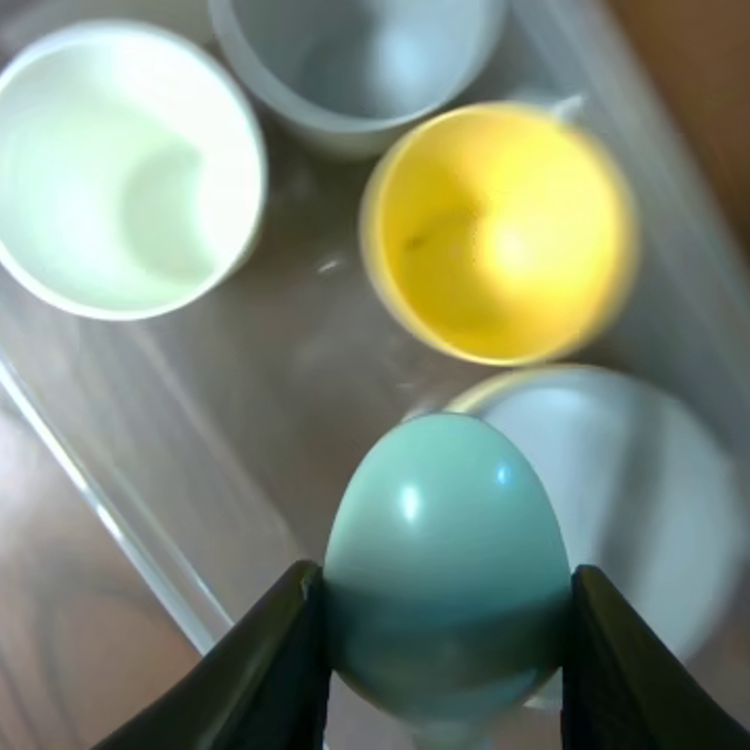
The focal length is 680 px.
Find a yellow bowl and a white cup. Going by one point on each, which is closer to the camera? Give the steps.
Yellow bowl: pixel (498, 226), depth ≈ 27.4 cm
White cup: pixel (115, 144), depth ≈ 19.6 cm
Compare the depths: 19.6 < 27.4
Closer: white cup
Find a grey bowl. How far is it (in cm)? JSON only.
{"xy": [355, 65], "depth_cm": 26.9}
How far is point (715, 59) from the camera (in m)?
0.29
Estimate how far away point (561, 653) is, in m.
0.09
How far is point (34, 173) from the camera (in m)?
0.18
